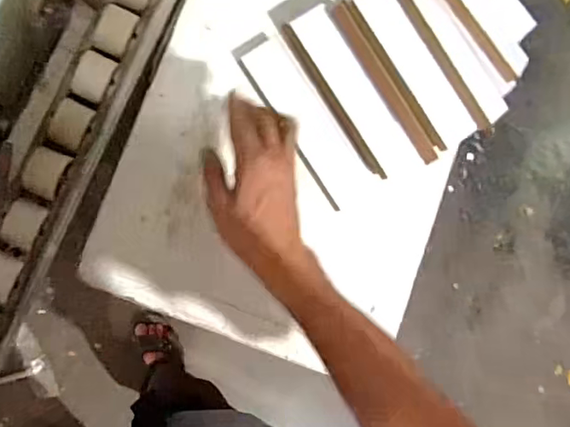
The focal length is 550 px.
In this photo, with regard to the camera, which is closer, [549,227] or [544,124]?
[549,227]

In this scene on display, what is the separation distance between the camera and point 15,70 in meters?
0.568

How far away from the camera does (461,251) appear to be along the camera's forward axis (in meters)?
1.633

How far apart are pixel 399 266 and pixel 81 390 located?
89.1cm

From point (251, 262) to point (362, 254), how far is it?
0.672 feet

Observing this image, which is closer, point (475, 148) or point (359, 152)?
point (359, 152)

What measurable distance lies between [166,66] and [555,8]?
1.650m

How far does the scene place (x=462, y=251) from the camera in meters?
1.634

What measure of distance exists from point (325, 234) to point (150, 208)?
192 millimetres

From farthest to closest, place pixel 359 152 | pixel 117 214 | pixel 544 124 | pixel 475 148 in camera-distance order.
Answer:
1. pixel 544 124
2. pixel 475 148
3. pixel 359 152
4. pixel 117 214

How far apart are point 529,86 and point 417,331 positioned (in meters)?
0.914

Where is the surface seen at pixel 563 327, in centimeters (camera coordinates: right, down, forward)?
(79.0, 33.5, 170.2)

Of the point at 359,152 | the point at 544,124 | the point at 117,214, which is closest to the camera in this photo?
the point at 117,214

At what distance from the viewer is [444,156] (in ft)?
2.066

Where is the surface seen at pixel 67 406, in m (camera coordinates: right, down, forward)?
(-0.493, 0.439, 1.182)

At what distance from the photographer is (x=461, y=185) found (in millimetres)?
1622

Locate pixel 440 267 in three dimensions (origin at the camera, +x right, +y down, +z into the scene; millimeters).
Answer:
(421, 153, 1596)

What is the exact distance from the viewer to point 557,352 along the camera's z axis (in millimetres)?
1687

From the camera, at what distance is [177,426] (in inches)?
19.17

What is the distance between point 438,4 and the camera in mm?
640

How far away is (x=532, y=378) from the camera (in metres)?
1.680

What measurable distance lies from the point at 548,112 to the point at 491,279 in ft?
1.947

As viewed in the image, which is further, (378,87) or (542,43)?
(542,43)
